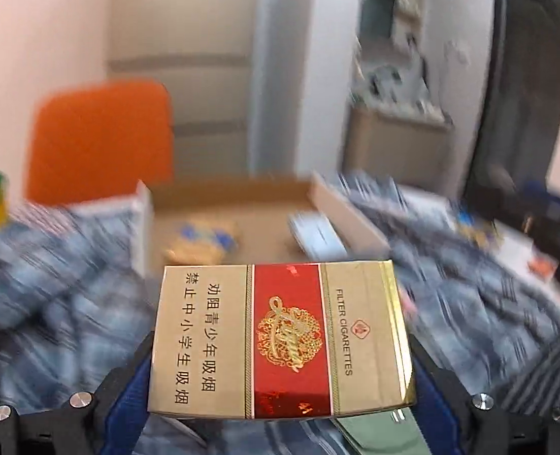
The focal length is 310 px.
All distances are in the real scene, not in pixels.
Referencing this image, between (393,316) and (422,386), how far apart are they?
2.8cm

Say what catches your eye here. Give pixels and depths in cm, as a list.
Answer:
- plaid cloth (27, 319): 17.7 cm

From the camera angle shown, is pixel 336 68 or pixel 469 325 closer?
pixel 469 325

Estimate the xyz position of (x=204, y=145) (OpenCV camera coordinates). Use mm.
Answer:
(-274, -302, 1091)

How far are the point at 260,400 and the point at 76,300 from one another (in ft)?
0.775

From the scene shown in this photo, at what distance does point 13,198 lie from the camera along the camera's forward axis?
1.212 m

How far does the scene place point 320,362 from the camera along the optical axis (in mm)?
92

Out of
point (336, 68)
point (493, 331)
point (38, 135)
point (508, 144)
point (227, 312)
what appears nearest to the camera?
point (227, 312)

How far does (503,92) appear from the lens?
95.14 inches

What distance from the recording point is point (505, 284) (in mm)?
297

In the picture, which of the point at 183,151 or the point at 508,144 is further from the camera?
the point at 508,144

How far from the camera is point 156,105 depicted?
0.566 m

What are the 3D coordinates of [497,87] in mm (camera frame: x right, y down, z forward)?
(1453, -978, 1564)

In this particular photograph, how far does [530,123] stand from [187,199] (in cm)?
347.7

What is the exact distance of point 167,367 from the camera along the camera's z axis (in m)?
0.090

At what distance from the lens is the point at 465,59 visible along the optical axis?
159.9cm

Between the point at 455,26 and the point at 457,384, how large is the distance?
2.407m

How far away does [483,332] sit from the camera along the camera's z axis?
0.773 ft
